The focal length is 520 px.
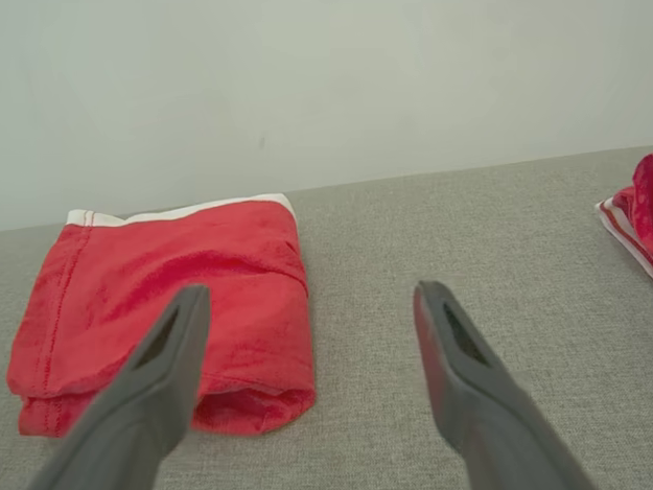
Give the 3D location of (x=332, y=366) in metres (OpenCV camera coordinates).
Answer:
(0.003, 0.063, 0.262)

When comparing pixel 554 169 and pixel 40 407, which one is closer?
pixel 40 407

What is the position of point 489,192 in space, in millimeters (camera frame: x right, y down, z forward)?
(130, -42, 410)

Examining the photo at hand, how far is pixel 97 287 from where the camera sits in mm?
284

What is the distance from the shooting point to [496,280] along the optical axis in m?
0.30

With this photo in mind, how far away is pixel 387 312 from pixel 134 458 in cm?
22.8

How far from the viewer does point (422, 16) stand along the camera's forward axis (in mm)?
572

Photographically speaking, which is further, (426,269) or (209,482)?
(426,269)

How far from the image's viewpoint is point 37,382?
0.752 feet

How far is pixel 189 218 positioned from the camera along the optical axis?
0.33 m

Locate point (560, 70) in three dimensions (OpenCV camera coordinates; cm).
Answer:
(26.5, -19.7, 58.6)

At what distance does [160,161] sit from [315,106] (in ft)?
0.71

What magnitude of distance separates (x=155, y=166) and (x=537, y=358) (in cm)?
56.7

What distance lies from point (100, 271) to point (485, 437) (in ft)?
0.89

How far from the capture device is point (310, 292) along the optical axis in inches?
12.58

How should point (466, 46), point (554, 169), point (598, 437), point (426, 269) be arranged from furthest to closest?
point (466, 46) → point (554, 169) → point (426, 269) → point (598, 437)

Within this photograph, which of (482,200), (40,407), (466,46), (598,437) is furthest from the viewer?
(466,46)

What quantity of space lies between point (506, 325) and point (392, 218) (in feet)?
0.48

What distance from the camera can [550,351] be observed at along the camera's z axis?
9.78 inches

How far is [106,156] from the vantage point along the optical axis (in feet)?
2.22

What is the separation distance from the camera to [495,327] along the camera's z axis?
268 mm

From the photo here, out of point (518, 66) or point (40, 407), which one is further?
point (518, 66)

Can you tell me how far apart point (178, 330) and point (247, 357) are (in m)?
0.13
